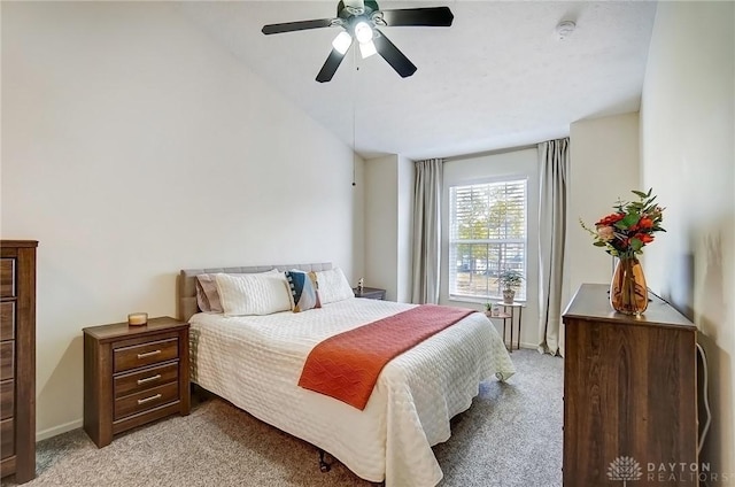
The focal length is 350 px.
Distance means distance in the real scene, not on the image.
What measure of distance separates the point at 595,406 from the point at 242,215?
318 centimetres

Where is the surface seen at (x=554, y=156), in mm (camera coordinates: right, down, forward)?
(2207, -1025, 4102)

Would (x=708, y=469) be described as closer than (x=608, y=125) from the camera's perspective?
Yes

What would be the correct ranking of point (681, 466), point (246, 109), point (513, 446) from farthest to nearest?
point (246, 109)
point (513, 446)
point (681, 466)

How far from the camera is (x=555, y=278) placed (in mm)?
4043

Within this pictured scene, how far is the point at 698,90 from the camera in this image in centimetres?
140

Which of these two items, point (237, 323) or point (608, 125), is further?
point (608, 125)

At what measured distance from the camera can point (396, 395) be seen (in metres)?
1.68

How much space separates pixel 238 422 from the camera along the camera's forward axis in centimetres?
251

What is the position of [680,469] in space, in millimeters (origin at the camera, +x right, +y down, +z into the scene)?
(1041, 750, 1153)

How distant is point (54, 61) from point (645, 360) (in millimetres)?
3634

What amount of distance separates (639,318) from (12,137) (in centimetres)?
345

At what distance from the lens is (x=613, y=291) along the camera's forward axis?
57.6 inches

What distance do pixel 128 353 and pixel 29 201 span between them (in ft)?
3.78

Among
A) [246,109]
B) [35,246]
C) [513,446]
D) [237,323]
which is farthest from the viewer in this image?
[246,109]

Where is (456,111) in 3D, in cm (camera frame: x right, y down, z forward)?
(94, -139, 367)

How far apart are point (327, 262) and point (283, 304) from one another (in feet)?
4.60

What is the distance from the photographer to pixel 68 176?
93.7 inches

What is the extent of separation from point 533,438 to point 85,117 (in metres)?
3.79

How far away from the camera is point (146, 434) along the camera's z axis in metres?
2.33

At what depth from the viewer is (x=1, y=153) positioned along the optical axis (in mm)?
2107

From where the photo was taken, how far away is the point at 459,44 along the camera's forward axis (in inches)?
109

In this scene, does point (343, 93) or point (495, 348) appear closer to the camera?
point (495, 348)
